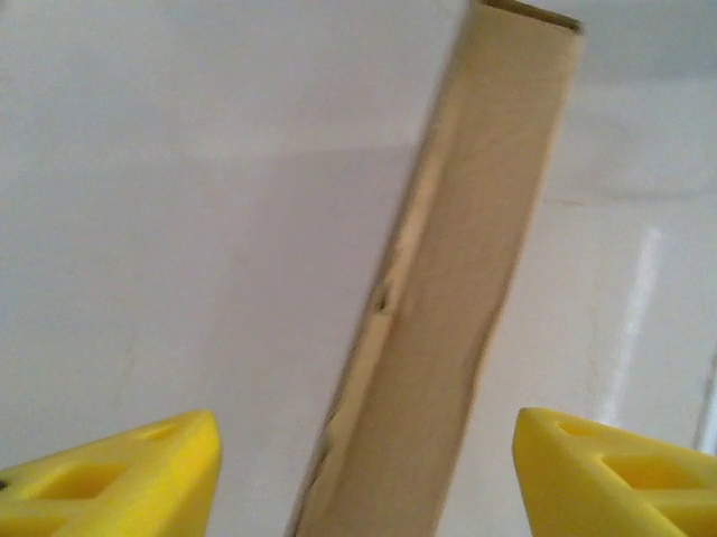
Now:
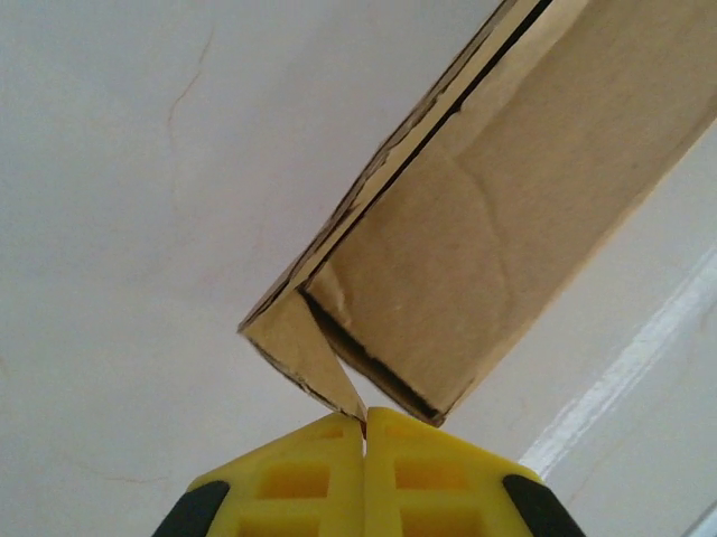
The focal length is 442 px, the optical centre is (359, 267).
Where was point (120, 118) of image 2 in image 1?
[76, 417]
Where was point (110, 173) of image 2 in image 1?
hidden
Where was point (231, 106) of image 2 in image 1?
[167, 380]
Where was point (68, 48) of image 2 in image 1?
[18, 370]
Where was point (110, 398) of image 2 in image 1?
out of view
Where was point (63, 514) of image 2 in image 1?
out of view
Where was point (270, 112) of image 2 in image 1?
[201, 375]
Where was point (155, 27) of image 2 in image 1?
[87, 332]
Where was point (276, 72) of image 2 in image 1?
[195, 341]
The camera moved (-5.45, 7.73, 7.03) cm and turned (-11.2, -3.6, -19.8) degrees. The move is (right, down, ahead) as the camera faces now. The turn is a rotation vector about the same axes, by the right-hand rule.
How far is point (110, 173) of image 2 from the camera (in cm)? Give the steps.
Same point in image 1: hidden, so can't triangulate
Depth ≈ 31.4 cm
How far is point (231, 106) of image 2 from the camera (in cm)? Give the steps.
Same point in image 1: (167, 380)
Lens distortion: small
Without the rotation = (167, 380) rotated by (11.2, 3.6, 19.8) degrees = (190, 228)
Parallax in y = 228 - 106 = 122 px
Pixels from centre = 228 - 267 = -39 px
Depth = (focal length * move down - pixels from centre * move ahead) / parallax = (442 * 7.73 - (-39) * 7.03) / 122 = (3416.66 - (-274.17)) / 122 = 3690.83 / 122 = 30.3 cm
